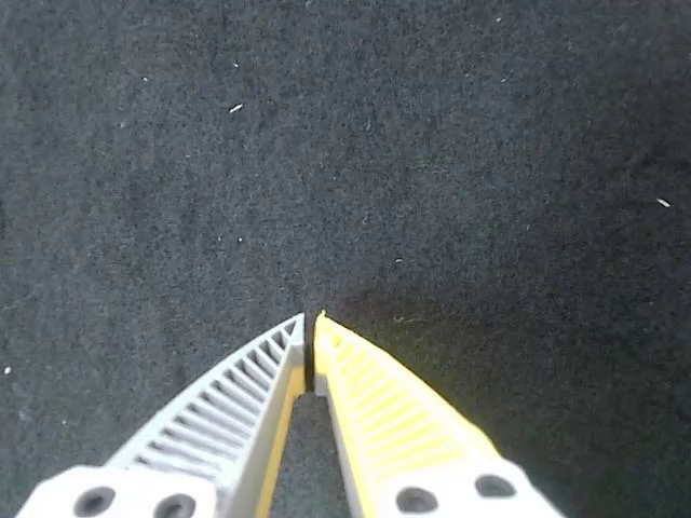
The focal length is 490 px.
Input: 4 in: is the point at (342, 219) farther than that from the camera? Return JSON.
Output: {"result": true}
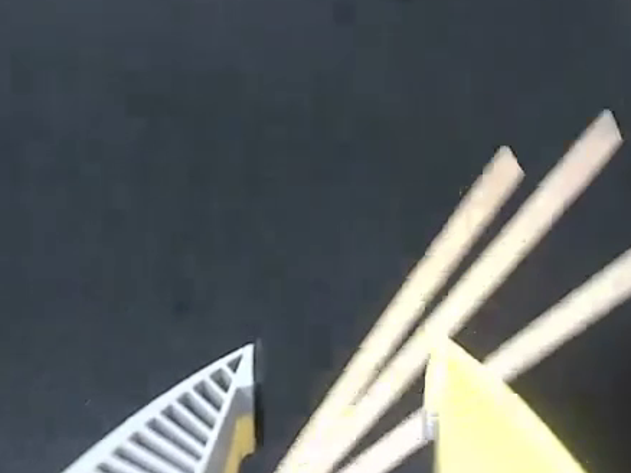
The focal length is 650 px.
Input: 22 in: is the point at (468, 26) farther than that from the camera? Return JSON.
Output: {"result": false}
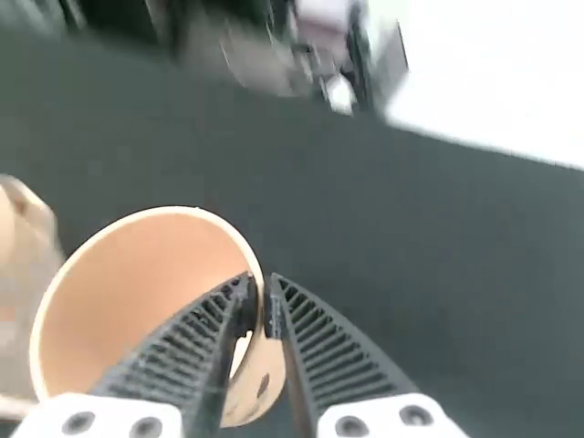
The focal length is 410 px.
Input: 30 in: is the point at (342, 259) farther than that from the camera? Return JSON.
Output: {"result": false}
